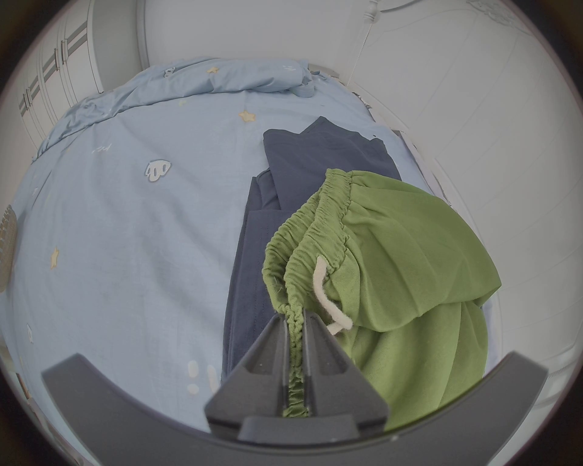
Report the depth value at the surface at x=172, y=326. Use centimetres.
10.4
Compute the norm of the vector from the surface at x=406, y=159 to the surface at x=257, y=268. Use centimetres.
40.1
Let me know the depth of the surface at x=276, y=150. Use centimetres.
20.5
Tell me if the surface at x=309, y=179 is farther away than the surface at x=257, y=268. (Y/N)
Y
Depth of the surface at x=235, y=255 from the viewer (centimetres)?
14.1
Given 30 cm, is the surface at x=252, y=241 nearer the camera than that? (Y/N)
Y
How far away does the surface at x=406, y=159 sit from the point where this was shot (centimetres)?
29.9
